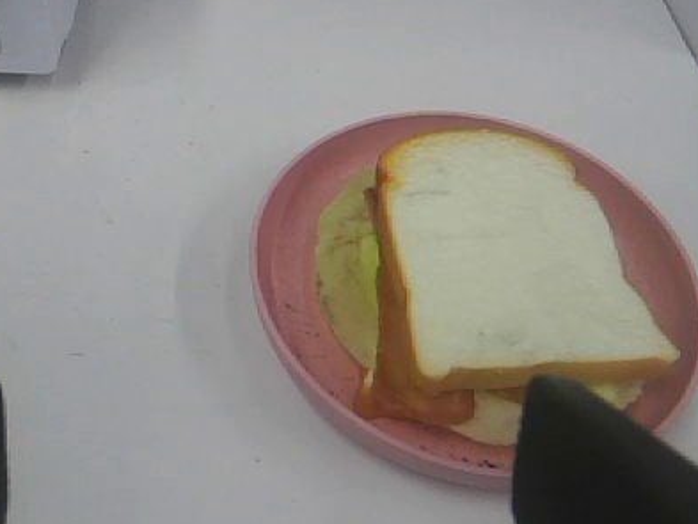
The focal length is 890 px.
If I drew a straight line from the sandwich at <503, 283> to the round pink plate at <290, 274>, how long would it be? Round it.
10 cm

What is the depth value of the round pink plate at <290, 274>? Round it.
43 cm

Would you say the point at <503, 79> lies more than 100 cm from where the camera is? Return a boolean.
false

